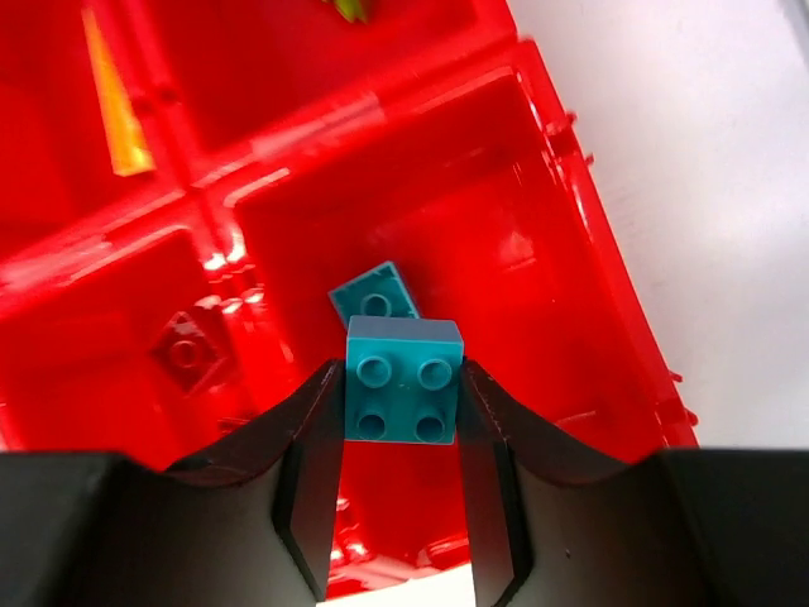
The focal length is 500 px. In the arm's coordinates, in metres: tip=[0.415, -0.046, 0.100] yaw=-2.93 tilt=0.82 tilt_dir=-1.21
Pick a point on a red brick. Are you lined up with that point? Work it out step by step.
Red brick: pixel (191, 353)
Going straight down, the gripper lands at: (400, 371)
Offset right in the image ≈ -0.114 m
Offset up in the image ≈ -0.008 m, after correcting for the viewing angle (in raw pixels, the point is above the landing spot)
Image right, in the arm's axes = (cos(yaw), sin(yaw)) = (cos(-2.93), sin(-2.93)) = (-0.978, -0.210)
Image up, in the arm's axes = (-sin(yaw), cos(yaw)) = (0.210, -0.978)
Move = offset right × image right + offset up × image up = -0.114 × (-0.978, -0.210) + (-0.008) × (0.210, -0.978) = (0.110, 0.032) m
New position = tip + move = (0.415, -0.046) + (0.110, 0.032) = (0.525, -0.014) m
Distance to move = √(0.110² + 0.032²) = 0.115 m
Lined up (within 0.02 m)? 0.115 ≥ 0.02, so no
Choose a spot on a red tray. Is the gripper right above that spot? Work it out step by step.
Red tray: pixel (607, 291)
Going straight down, the gripper lands at: (400, 371)
Offset right in the image ≈ 0.062 m
Offset up in the image ≈ 0.023 m
Image right, in the arm's axes = (cos(yaw), sin(yaw)) = (cos(-2.93), sin(-2.93)) = (-0.978, -0.210)
Image up, in the arm's axes = (-sin(yaw), cos(yaw)) = (0.210, -0.978)
Move = offset right × image right + offset up × image up = 0.062 × (-0.978, -0.210) + 0.023 × (0.210, -0.978) = (-0.056, -0.036) m
New position = tip + move = (0.415, -0.046) + (-0.056, -0.036) = (0.359, -0.082) m
Distance to move = √((-0.056)² + (-0.036)²) = 0.067 m
Lined up (within 0.02 m)? 0.067 ≥ 0.02, so no
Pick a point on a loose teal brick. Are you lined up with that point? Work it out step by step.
Loose teal brick: pixel (376, 295)
Going straight down, the gripper lands at: (400, 371)
Offset right in the image ≈ -0.022 m
Offset up in the image ≈ 0.020 m
Image right, in the arm's axes = (cos(yaw), sin(yaw)) = (cos(-2.93), sin(-2.93)) = (-0.978, -0.210)
Image up, in the arm's axes = (-sin(yaw), cos(yaw)) = (0.210, -0.978)
Move = offset right × image right + offset up × image up = -0.022 × (-0.978, -0.210) + 0.020 × (0.210, -0.978) = (0.026, -0.015) m
New position = tip + move = (0.415, -0.046) + (0.026, -0.015) = (0.441, -0.061) m
Distance to move = √(0.026² + (-0.015)²) = 0.030 m
Lined up (within 0.02 m)? 0.030 ≥ 0.02, so no
